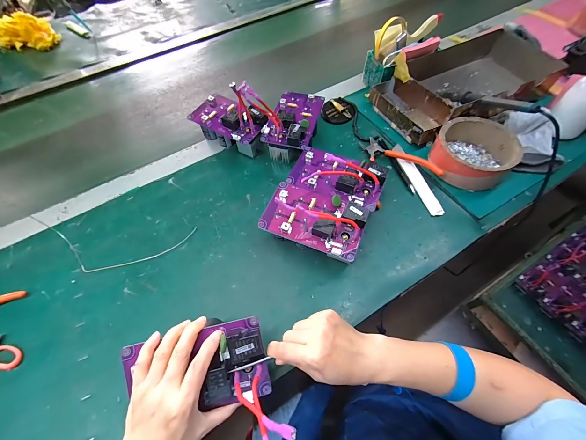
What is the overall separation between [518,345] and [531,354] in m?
0.04

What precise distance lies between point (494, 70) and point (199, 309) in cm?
73.1

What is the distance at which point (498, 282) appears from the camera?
2.952ft

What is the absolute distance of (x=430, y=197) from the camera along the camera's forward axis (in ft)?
1.44

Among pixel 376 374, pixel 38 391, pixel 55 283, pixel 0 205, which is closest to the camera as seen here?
pixel 376 374

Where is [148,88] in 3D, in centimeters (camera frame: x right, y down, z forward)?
(-34.6, -31.5, 63.5)

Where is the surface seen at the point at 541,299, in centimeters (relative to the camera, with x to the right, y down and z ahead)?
(77.8, 25.0, 83.1)

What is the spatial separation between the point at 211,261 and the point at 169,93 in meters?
0.46

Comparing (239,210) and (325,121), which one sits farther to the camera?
(325,121)

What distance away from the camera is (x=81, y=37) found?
787mm

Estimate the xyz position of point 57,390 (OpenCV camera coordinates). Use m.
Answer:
(-0.289, 0.209, 0.325)

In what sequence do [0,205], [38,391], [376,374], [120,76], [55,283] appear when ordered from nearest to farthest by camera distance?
[376,374] → [38,391] → [55,283] → [0,205] → [120,76]

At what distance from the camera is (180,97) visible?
627 millimetres

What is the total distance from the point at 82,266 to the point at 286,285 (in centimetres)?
31.5

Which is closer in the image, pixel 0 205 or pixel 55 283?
pixel 55 283

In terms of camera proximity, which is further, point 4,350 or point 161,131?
point 161,131

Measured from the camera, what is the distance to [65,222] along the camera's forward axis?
452mm

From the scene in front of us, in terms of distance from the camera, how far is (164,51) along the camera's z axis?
0.73m

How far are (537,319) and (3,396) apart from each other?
1.23 m

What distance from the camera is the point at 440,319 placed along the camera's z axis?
1.02 m

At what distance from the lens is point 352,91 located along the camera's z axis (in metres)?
0.58

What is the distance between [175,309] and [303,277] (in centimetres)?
18.2

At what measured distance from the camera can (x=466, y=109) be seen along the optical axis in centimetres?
46.0
